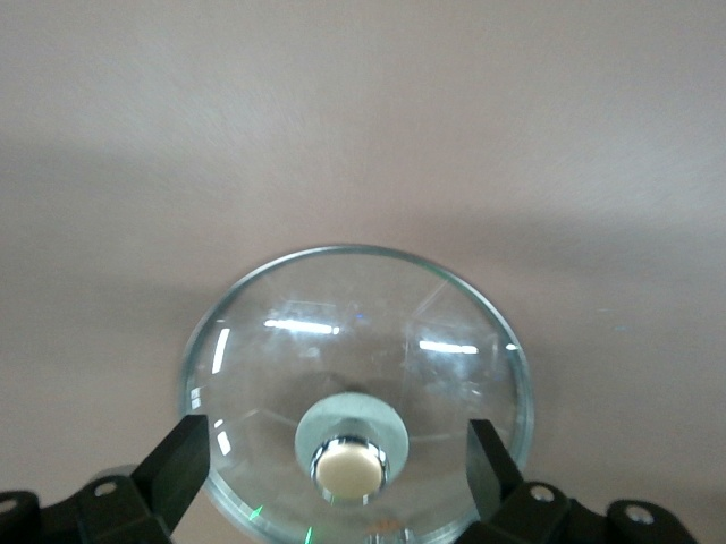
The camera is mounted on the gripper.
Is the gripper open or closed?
It is open.

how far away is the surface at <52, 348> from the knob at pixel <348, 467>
22.5 centimetres

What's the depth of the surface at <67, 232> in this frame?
28.6 centimetres

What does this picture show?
It shows a round, transparent glass lid with a central knob on a smooth beige surface, with two black gripper fingers at the bottom of the view.

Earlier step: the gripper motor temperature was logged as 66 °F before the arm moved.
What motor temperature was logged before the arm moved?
The logged motor temperature was 66 °F.

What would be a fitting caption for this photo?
A clear glass lid rests on a plain beige surface beneath a robot gripper.

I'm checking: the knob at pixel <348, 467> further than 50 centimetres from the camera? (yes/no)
no

